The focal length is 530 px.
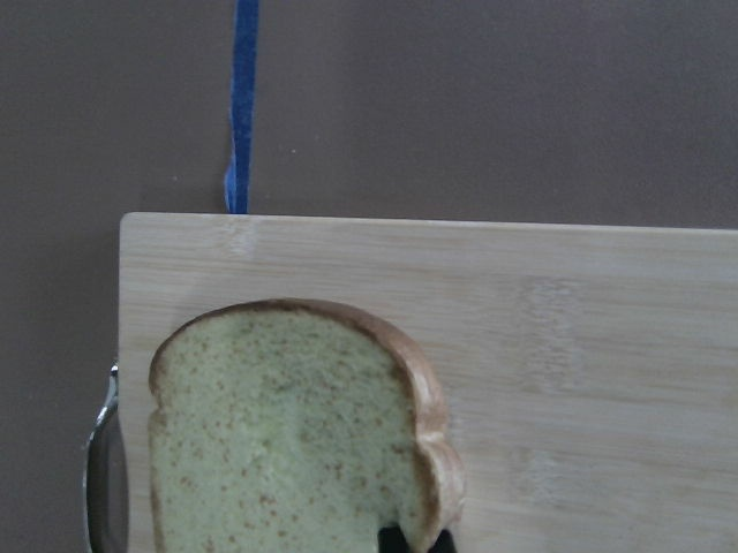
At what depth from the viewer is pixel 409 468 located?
5.34 inches

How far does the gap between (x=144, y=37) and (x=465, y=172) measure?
5.71 inches

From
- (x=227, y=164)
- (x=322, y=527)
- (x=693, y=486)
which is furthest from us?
(x=227, y=164)

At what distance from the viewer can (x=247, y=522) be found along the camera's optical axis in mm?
152

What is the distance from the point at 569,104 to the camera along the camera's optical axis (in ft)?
0.608

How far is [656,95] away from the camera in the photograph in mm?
179

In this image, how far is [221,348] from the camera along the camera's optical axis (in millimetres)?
153

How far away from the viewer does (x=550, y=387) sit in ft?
0.574

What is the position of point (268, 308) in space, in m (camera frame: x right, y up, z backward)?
(-0.028, -0.009, -0.148)

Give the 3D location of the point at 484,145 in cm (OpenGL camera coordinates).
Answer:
(4.1, 4.7, -19.2)

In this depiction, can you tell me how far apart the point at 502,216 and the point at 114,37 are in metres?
0.178

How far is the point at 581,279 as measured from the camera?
0.565ft

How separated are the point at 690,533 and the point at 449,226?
0.125 m

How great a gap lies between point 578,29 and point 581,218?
65 mm

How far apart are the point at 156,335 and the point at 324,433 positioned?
96mm

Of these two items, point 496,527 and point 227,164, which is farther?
point 227,164

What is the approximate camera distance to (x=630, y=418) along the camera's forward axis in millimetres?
170

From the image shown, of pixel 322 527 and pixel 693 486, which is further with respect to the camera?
pixel 693 486

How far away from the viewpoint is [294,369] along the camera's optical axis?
0.146m

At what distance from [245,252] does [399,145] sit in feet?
0.230

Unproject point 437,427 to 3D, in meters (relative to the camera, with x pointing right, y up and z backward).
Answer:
(0.018, -0.041, -0.144)

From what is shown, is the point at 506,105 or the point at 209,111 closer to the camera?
the point at 506,105

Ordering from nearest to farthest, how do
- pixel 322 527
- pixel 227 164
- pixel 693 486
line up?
pixel 322 527 → pixel 693 486 → pixel 227 164
